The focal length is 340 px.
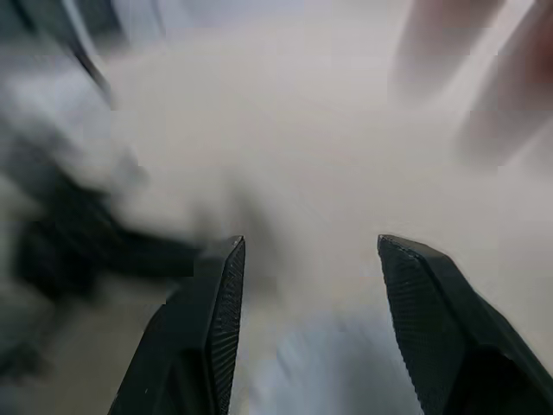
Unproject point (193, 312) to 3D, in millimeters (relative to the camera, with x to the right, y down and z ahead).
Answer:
(-15, 20, 65)

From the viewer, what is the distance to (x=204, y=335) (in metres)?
0.061

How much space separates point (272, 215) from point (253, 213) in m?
0.015

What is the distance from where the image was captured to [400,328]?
8.7 centimetres

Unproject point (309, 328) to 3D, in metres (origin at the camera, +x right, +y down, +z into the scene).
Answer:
(0.020, 0.064, 0.185)

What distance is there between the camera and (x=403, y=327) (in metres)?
0.085

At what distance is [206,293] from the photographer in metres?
0.069

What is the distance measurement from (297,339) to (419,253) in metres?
0.120

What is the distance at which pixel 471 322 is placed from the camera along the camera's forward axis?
0.062 m

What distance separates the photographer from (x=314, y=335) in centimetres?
18.2

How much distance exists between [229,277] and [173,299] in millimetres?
14

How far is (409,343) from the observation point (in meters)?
0.081

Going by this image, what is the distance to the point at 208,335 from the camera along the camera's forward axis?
62mm

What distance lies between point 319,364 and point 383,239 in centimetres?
9.7

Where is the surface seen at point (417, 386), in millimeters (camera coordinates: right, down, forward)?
(32, 39, 76)

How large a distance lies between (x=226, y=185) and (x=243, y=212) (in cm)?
3.3

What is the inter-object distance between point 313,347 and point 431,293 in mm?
121

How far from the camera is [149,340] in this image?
61mm
